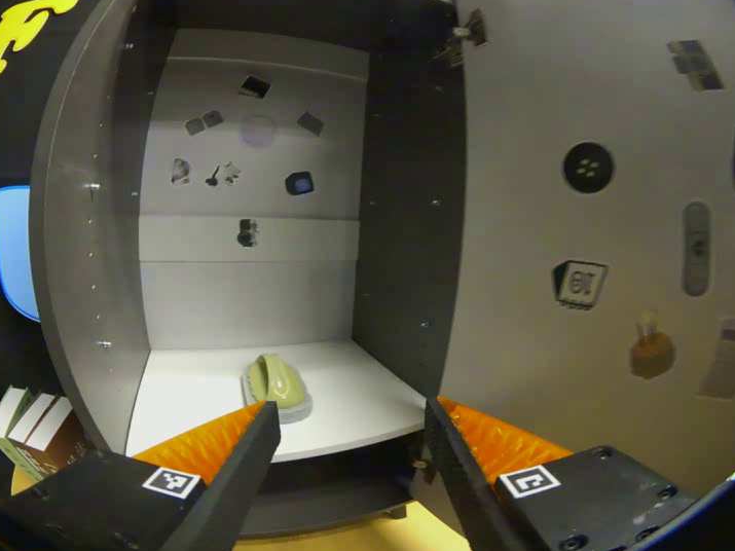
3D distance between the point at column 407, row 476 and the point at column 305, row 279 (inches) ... 15.7
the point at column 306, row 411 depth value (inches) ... 13.2
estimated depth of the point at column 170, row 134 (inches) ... 15.5
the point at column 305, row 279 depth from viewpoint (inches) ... 21.2
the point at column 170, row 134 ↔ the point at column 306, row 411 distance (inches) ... 19.0
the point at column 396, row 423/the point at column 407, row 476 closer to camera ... point at column 396, row 423
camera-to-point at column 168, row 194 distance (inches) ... 16.3
